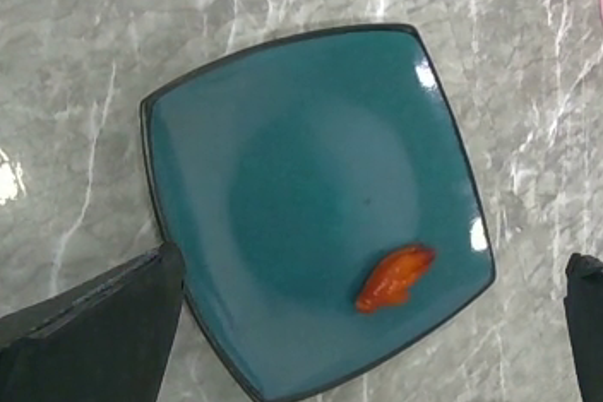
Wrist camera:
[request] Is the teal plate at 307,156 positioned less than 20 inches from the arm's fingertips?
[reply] Yes.
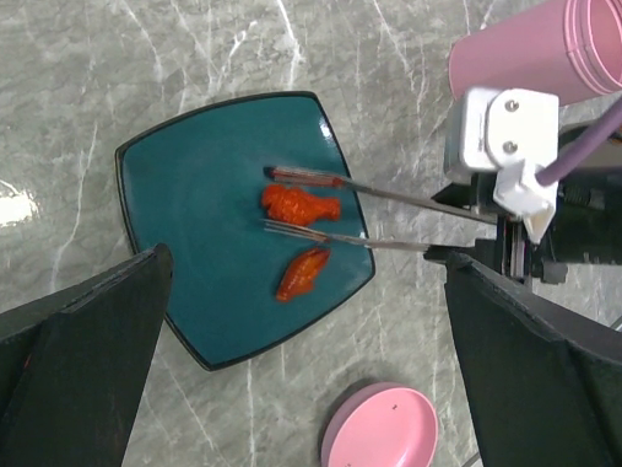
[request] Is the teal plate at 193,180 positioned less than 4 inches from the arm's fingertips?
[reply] No.
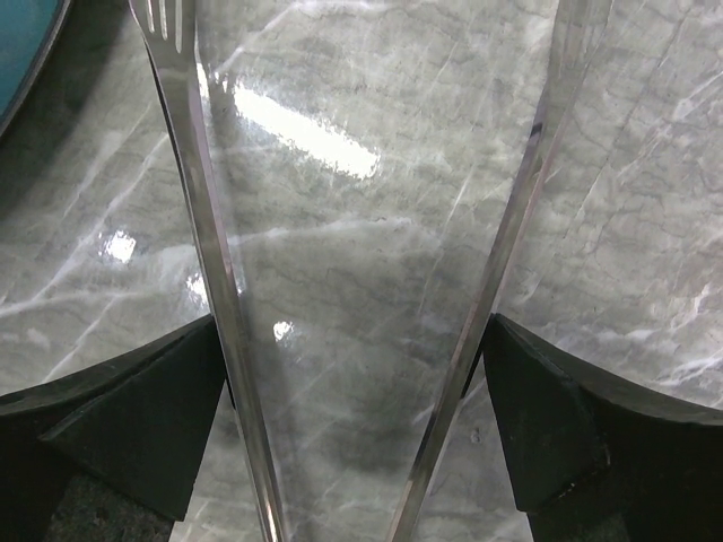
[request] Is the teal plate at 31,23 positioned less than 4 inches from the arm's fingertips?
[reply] No.
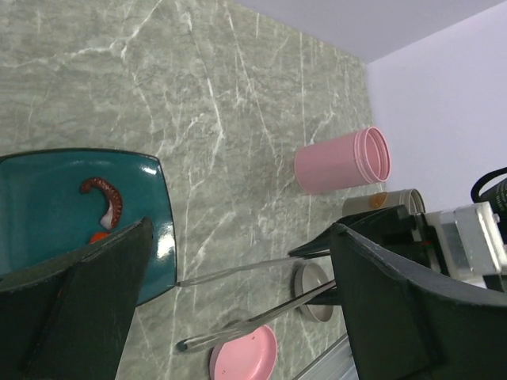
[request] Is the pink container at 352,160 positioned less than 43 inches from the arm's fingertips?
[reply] Yes.
